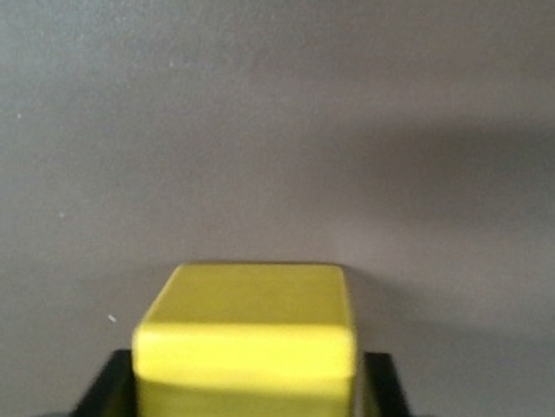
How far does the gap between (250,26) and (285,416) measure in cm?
10.2

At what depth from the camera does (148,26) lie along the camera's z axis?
172 millimetres

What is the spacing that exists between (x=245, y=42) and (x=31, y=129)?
6.8 centimetres

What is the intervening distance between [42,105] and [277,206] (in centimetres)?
7.4

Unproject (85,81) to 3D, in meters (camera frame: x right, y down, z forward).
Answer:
(-0.055, -0.037, 0.176)

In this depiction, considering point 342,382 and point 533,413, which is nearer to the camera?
point 342,382

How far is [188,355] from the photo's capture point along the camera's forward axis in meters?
0.137

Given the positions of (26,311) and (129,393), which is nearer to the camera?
(129,393)

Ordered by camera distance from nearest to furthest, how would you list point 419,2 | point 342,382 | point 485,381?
point 342,382, point 419,2, point 485,381

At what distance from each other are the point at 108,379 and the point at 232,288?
38mm

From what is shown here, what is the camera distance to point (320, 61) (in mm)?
172

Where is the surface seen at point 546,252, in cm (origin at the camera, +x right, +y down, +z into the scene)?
(8.0, 1.3, 18.1)

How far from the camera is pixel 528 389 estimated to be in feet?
0.627

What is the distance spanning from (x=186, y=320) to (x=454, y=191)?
0.284 feet

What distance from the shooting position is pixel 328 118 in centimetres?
17.5

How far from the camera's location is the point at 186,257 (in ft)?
0.613

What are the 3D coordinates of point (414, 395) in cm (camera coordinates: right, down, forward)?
(4.2, 5.8, 19.4)

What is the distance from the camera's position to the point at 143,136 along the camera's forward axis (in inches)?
7.05

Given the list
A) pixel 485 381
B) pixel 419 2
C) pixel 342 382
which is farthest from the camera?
pixel 485 381

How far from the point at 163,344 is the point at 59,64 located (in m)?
0.089

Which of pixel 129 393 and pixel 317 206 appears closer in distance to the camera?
pixel 129 393

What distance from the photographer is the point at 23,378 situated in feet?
0.650

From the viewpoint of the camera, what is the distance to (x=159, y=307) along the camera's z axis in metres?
0.149
